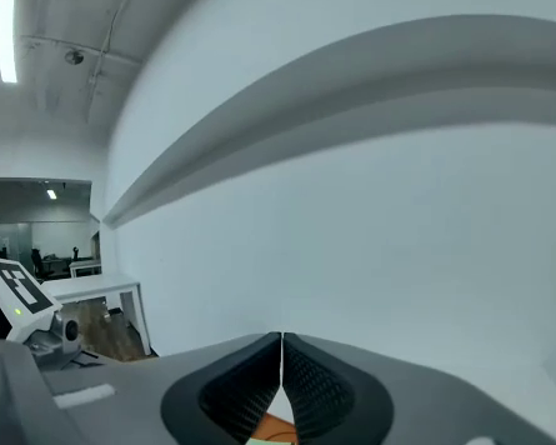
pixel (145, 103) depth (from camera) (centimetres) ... 113.6
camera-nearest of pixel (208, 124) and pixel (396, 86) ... pixel (396, 86)
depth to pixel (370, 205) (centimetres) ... 42.7
